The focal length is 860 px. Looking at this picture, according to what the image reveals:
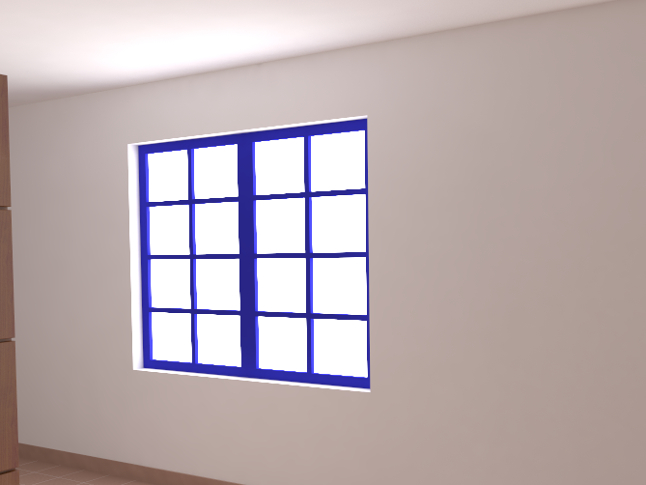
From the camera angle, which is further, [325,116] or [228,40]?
[325,116]

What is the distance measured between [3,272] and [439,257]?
7.58 feet

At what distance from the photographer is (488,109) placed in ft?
13.5

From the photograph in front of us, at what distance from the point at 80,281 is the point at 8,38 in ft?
6.48

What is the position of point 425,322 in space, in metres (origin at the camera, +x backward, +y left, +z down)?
(-4.29, -0.51, 0.40)

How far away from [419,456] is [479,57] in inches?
77.4

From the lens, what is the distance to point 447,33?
13.9ft

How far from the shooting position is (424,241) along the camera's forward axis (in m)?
4.30

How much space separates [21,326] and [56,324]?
0.37 m

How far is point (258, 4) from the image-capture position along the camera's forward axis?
367 cm

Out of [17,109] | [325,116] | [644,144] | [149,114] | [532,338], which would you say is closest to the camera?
[644,144]

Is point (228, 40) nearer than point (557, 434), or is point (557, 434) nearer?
point (557, 434)

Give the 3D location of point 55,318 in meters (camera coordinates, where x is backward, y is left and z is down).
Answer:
(-5.75, 1.84, 0.52)

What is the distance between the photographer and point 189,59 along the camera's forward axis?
4.66 meters

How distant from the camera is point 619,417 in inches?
150

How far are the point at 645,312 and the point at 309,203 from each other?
1844 mm

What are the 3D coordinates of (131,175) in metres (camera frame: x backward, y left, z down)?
(-5.40, 1.21, -0.43)

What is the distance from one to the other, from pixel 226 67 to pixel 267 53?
39cm

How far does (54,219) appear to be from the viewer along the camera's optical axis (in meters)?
5.74

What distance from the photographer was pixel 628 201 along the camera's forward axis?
12.5 ft

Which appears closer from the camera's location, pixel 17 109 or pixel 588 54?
pixel 588 54

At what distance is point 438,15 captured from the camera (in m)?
3.96

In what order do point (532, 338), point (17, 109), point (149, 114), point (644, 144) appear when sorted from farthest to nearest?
point (17, 109), point (149, 114), point (532, 338), point (644, 144)
